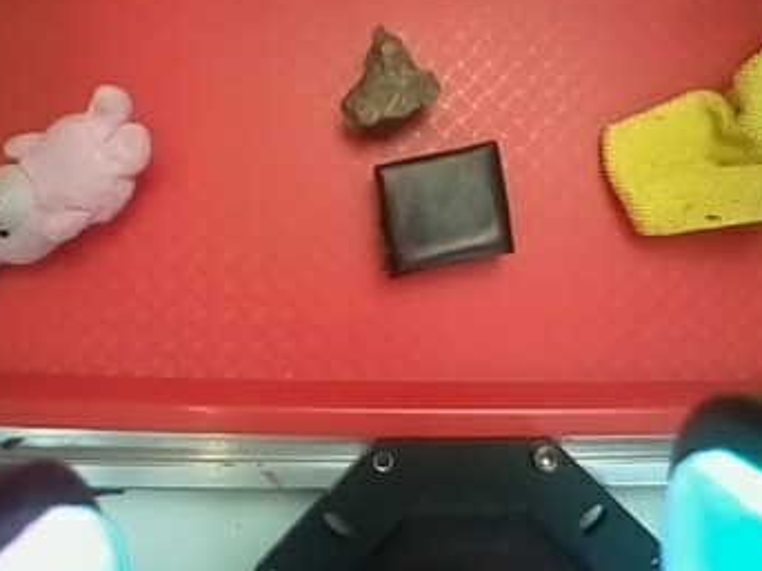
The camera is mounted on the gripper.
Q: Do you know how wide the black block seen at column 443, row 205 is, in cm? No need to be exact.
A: Approximately 5 cm.
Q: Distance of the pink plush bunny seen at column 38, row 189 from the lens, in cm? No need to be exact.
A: Approximately 28 cm.
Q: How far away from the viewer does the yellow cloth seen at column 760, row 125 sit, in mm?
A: Approximately 296 mm.
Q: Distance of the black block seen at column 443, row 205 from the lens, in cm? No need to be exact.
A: Approximately 29 cm.
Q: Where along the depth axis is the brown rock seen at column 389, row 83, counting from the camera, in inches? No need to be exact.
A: Approximately 12 in.
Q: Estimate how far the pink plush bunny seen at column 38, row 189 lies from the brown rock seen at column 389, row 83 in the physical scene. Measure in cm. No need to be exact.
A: Approximately 14 cm.
